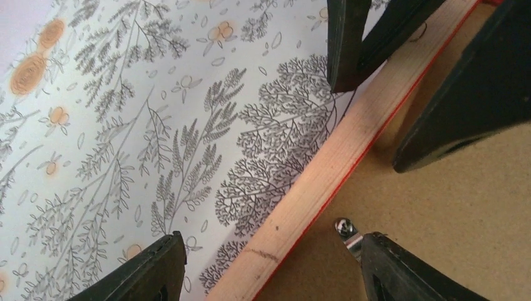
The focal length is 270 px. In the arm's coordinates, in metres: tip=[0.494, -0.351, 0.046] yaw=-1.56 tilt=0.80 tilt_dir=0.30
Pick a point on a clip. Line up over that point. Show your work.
Clip: at (344, 227)
Where the gripper would land: (281, 247)
Error right in the image: about 0.024 m
Error up in the image: about 0.008 m
Image right, in the arm's axes = (cos(yaw), sin(yaw)) = (cos(-1.56), sin(-1.56)) = (0.011, -1.000)
Image up, in the arm's axes = (-sin(yaw), cos(yaw)) = (1.000, 0.011)
Move = error right * image right + error up * image up = 0.024 * (0.011, -1.000) + 0.008 * (1.000, 0.011) = (0.008, -0.024) m
Goal = tip + move = (0.494, -0.351) + (0.008, -0.024) = (0.502, -0.375) m
Length of the move = sqrt(0.008^2 + (-0.024)^2) = 0.025 m
Lined up before moving (within 0.02 m)? 0.025 >= 0.02, so no
